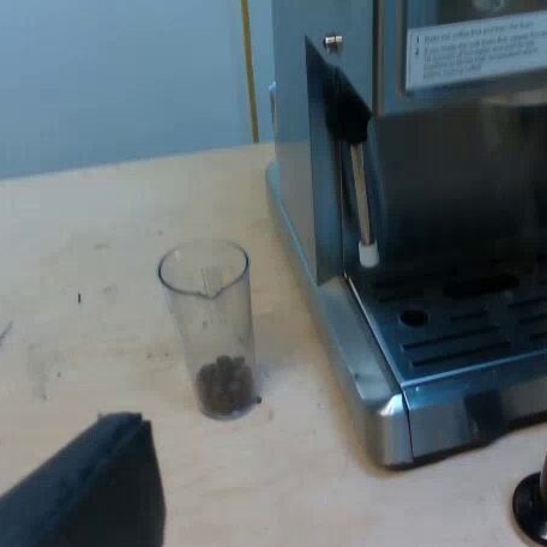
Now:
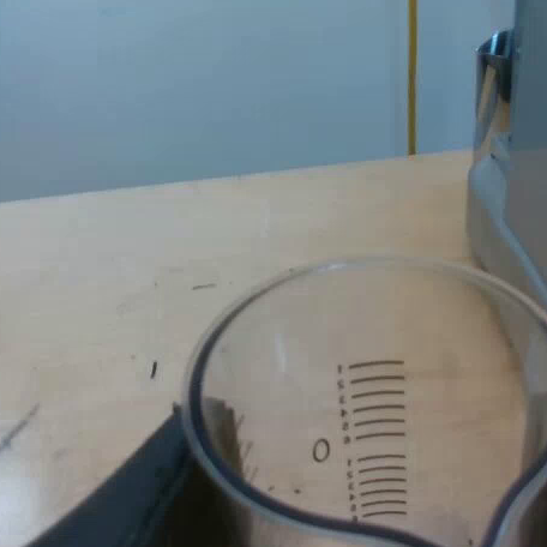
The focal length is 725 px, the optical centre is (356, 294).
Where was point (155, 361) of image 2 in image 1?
[79, 293]
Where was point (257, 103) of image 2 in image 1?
[121, 84]
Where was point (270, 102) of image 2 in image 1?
[132, 82]
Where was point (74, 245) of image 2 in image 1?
[6, 220]
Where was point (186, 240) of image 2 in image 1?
[85, 214]
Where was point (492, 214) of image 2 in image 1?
[276, 198]
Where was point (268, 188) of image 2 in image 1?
[138, 173]
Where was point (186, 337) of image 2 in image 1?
[96, 278]
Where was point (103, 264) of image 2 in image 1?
[30, 233]
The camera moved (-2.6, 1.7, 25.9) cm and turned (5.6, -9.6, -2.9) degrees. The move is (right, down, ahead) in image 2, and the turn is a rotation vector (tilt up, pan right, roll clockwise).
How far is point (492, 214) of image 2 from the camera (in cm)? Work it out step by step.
Match in image 1: (276, 198)
Lens distortion: small
Without the rotation = (276, 198) rotated by (-5.6, 9.6, 2.9) degrees = (401, 269)
Shift in x = 401 - 492 = -91 px
Pixels from centre = 401 - 356 = 45 px
Depth = (focal length · move right - pixels from centre · move ahead) / shift = (725 · (-2.6) - 45 · 25.9) / (-91) = (-1885 - 1165.5) / (-91) = -3050.5 / (-91) = 33.5 cm
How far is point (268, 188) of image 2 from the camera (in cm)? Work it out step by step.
Match in image 1: (138, 173)
Lens distortion: small
Without the rotation = (138, 173) rotated by (-5.6, 9.6, 2.9) degrees = (271, 241)
Shift in y = 241 - 188 = 53 px
Pixels from centre = 241 - 294 = -53 px
Depth = (focal length · move down - pixels from centre · move ahead) / shift = (725 · 1.7 - (-53) · 25.9) / 53 = (1232.5 - (-1372.7)) / 53 = 2605.2 / 53 = 49.2 cm
